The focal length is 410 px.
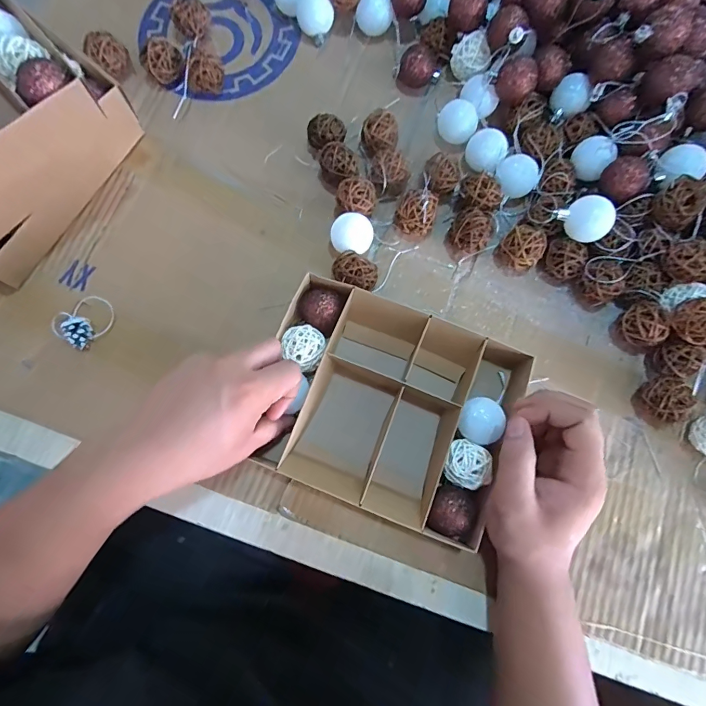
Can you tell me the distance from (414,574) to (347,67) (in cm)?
51.3

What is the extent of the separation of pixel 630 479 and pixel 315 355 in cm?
29.4

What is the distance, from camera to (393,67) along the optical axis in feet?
1.466

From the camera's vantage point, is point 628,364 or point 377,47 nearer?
point 628,364

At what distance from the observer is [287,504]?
1.155 ft

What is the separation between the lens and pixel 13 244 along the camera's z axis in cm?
36.3

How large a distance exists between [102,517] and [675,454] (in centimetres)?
46.1

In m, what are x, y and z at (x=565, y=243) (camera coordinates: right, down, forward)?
(0.193, -0.100, 0.377)

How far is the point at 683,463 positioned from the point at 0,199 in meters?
0.609

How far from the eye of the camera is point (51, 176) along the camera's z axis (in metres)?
0.341

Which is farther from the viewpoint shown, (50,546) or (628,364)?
(628,364)

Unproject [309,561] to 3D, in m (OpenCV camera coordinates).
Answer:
(-0.036, 0.174, 0.344)

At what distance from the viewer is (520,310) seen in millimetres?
393

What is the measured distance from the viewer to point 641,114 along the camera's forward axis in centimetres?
37.2

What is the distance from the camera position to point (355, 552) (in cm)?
34.7

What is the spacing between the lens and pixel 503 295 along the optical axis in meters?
0.397

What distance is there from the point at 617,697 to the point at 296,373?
2.753 feet

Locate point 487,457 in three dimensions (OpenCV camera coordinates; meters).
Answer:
(0.105, 0.082, 0.323)

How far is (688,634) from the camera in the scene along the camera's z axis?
0.335 metres

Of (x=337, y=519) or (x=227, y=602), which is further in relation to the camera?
(x=227, y=602)

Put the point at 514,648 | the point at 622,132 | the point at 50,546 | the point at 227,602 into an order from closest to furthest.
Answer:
the point at 50,546, the point at 514,648, the point at 622,132, the point at 227,602

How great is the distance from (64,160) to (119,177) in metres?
0.083

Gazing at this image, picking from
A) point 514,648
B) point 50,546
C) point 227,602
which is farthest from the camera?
point 227,602
